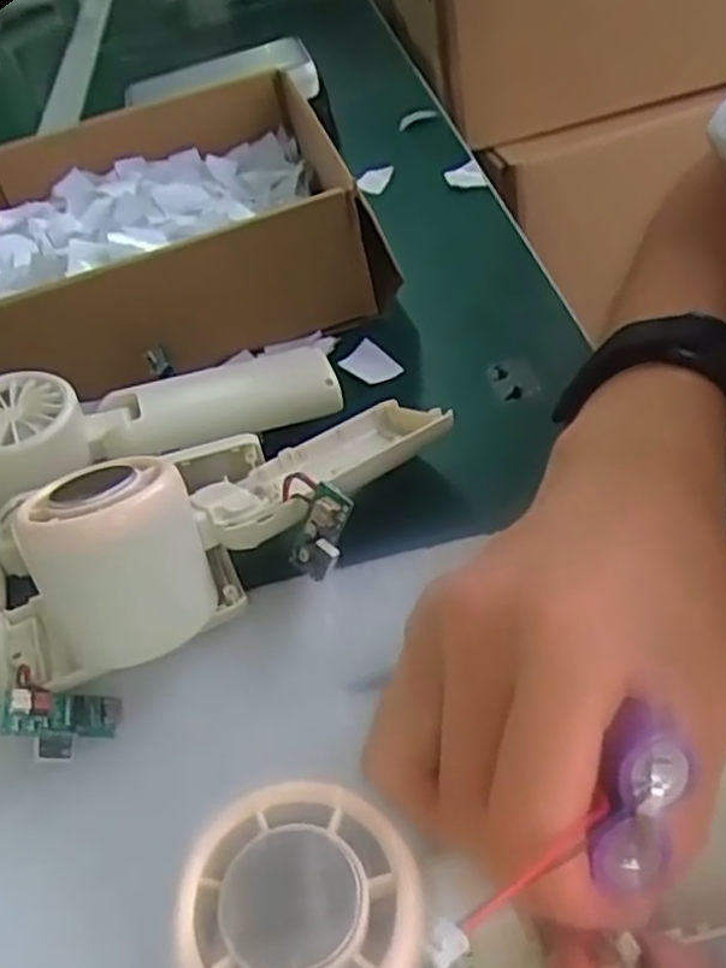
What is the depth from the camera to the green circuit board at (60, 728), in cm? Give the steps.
Edge pixels: (0, 719), (115, 732)
Real span parallel to the image plane ~ 3.8 cm
Span in pixels = sqrt((115 - 0)**2 + (732 - 719)**2) = 116 px
Focal length ~ 830 px
Depth = focal length * real span / span in pixels = 830 * 3.8 / 116 = 27.2 cm
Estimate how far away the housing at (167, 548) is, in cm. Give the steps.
Edge pixels: (20, 565), (453, 416)
Real span parallel to the image plane ~ 16.4 cm
Span in pixels = sqrt((453 - 20)**2 + (565 - 416)**2) = 458 px
Depth = focal length * real span / span in pixels = 830 * 16.4 / 458 = 29.7 cm
